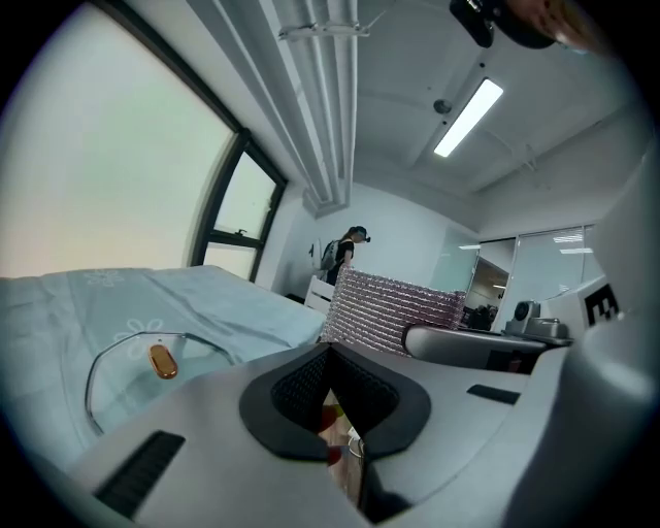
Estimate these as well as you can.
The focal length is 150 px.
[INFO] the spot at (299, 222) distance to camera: 2.01 m
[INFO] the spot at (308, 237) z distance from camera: 2.59 m
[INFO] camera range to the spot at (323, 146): 1.27 m
